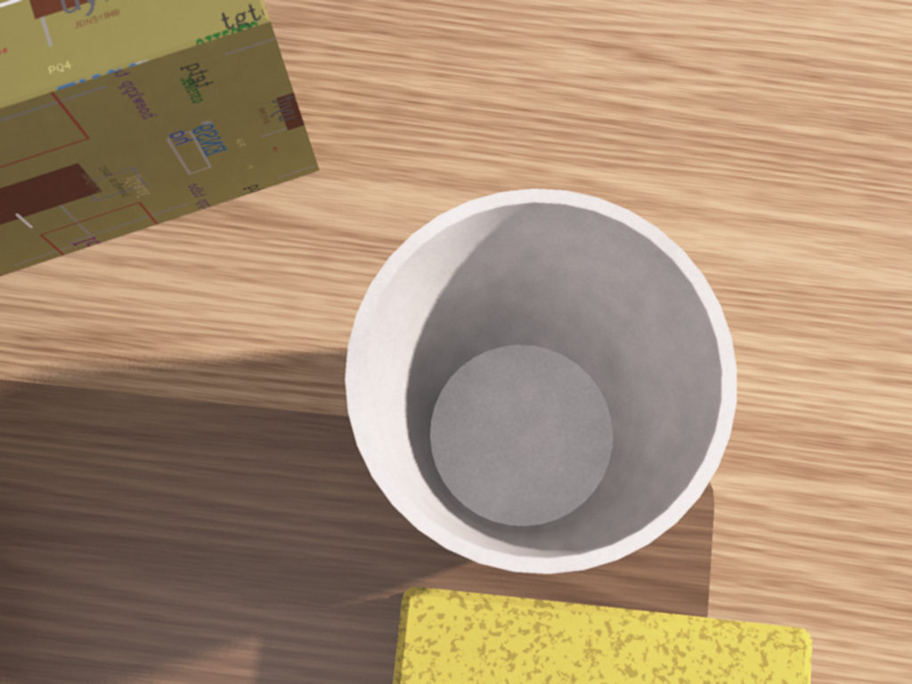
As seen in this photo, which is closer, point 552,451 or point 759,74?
point 552,451

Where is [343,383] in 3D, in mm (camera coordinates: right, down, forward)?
(-32, 12, 339)

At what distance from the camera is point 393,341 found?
0.891 feet

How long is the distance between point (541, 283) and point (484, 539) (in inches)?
2.70

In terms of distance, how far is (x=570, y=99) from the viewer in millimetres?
357

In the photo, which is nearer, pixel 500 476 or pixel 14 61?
pixel 14 61

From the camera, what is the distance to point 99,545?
329 millimetres

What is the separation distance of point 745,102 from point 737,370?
0.081 m

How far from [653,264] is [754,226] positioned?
10.0 centimetres

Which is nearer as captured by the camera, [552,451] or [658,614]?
[658,614]

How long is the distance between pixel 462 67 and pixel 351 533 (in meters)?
0.141

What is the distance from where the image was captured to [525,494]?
1.074 ft

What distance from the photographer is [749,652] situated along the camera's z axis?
29.1 cm

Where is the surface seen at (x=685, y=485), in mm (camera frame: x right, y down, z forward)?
(47, 29, 244)

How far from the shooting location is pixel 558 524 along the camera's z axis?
12.28 inches

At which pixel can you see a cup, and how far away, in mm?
(541, 381), 334 mm

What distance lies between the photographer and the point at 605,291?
28.6 centimetres

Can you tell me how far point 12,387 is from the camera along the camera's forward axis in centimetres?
33.9
